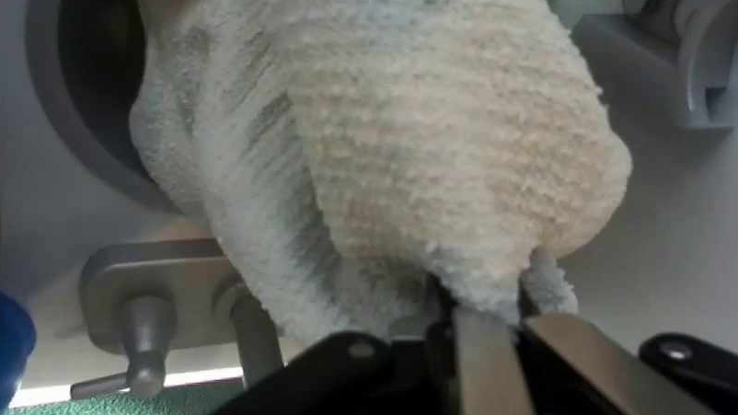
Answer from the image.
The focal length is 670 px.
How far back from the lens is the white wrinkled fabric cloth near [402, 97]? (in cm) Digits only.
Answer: 13.2
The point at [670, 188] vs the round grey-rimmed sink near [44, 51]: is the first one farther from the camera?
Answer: nope
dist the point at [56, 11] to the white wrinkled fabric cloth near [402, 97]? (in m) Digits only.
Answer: 0.187
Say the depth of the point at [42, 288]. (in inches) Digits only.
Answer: 13.0
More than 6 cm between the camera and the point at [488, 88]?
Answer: yep
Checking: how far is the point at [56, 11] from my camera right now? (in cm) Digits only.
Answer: 25.8
